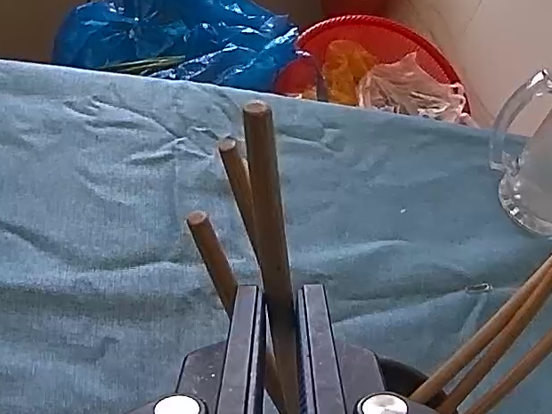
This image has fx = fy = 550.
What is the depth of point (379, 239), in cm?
42.0
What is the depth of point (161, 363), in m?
0.296
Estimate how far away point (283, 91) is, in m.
0.795
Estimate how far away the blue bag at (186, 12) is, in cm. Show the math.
Real size ~ 28.5 cm
Opposite edges: (92, 0), (297, 28)
Size in pixels = sqrt((297 - 92)**2 + (28 - 0)**2) = 207 px
Distance from the camera = focal length * real size / size in pixels = 550 * 28.5 / 207 = 75.7 cm
